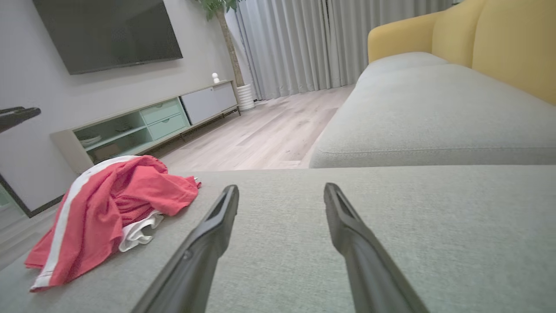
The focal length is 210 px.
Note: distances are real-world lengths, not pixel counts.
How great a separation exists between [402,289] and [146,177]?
348 millimetres

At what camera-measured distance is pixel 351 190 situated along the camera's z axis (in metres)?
0.282

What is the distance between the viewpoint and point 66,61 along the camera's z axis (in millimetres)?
1564

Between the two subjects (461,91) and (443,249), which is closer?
(443,249)

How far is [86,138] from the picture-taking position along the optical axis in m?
1.686

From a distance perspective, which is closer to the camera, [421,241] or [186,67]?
[421,241]

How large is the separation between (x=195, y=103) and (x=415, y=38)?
2.355 m

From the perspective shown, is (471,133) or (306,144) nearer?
(471,133)

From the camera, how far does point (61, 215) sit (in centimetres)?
27.7

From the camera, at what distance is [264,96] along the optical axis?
397.7 cm

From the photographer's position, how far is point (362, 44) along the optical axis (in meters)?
3.004

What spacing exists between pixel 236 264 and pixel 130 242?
15.8 cm

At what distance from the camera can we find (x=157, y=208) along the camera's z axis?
304 millimetres

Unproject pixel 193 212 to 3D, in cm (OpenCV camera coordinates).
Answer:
(-12.5, 5.8, 31.7)

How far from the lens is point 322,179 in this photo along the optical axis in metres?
0.333

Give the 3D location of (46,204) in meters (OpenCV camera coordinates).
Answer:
(-1.756, 0.228, 1.541)

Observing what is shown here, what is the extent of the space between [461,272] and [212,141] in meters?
2.234
